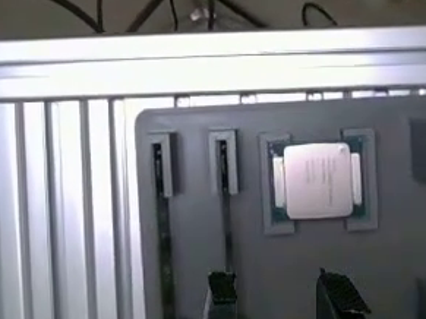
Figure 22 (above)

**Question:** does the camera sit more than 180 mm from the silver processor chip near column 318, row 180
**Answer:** yep

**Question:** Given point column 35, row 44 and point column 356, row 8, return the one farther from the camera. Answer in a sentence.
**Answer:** It's point column 356, row 8.

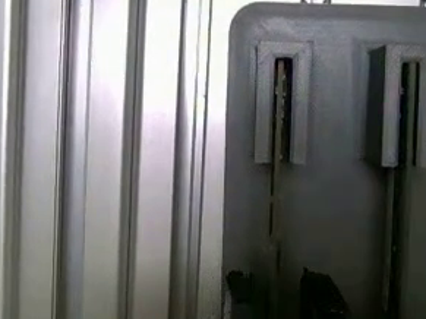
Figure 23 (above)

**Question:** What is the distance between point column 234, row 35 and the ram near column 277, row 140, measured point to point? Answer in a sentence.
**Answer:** The distance is about 45 mm.

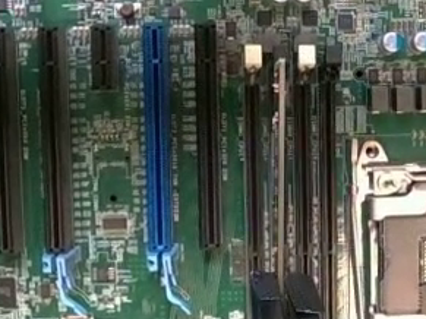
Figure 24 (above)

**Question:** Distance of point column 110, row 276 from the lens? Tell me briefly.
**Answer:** 242 mm from the camera.

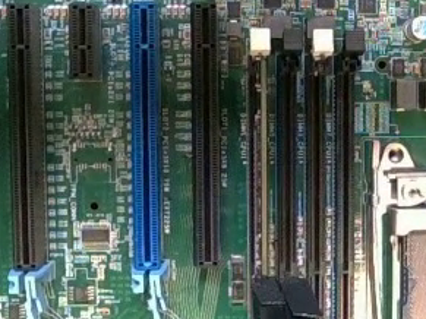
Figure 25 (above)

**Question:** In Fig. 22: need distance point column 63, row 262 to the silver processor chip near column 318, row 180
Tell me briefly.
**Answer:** Approximately 162 mm.

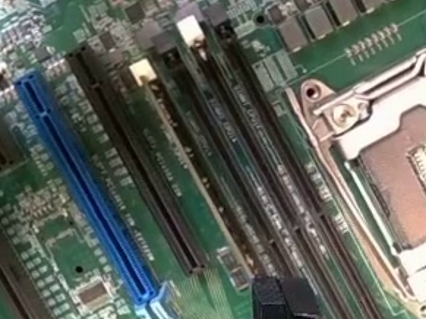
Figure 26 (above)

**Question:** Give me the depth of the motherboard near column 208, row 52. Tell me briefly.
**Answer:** Looks like 202 mm.

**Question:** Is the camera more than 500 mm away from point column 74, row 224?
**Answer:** nope

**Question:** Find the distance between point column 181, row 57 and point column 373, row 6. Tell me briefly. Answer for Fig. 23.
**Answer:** 65 mm or so.

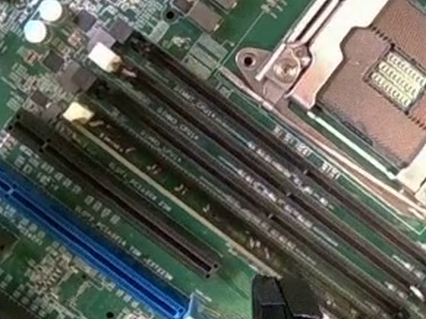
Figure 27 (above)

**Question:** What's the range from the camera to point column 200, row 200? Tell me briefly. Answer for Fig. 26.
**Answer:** Roughly 214 mm.

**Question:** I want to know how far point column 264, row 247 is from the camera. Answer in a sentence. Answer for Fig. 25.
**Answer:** The camera is 206 mm from point column 264, row 247.

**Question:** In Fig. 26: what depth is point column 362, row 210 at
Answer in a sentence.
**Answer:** It's 213 mm away.

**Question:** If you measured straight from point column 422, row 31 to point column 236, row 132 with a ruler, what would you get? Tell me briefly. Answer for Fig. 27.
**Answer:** Around 76 mm.

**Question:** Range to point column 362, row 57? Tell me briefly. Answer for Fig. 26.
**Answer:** About 209 mm.

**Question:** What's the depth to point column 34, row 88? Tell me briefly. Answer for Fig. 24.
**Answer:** Approximately 236 mm.

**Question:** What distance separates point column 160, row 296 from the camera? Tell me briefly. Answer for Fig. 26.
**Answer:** Maybe 206 mm.

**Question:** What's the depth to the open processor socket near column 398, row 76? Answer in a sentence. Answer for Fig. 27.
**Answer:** Its depth is about 205 mm.

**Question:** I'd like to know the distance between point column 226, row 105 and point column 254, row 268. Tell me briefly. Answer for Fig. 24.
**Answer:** Roughly 68 mm in a straight line.

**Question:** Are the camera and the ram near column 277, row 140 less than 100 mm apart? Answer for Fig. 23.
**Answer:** nope

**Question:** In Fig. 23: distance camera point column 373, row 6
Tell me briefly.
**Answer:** Around 181 mm.

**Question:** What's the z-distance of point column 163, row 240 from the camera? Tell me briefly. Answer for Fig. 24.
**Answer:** Maybe 232 mm.

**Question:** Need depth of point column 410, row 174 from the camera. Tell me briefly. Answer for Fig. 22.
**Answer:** Close to 333 mm.

